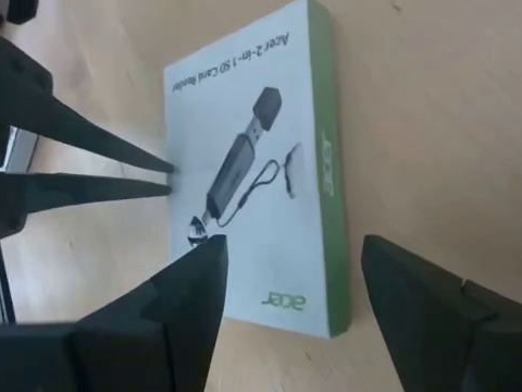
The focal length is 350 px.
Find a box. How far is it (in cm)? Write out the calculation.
Location: (251, 94)
Edge pixels: (243, 28), (263, 324)
Span in the image = sqrt((263 - 243)^2 + (324 - 28)^2) = 297 px
Actual span: about 11.5 cm
Depth = focal length * actual span / span in the image = 350 * 11.5 / 297 = 13.6 cm
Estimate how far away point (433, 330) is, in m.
0.072
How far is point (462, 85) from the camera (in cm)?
10.8
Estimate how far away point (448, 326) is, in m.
0.067
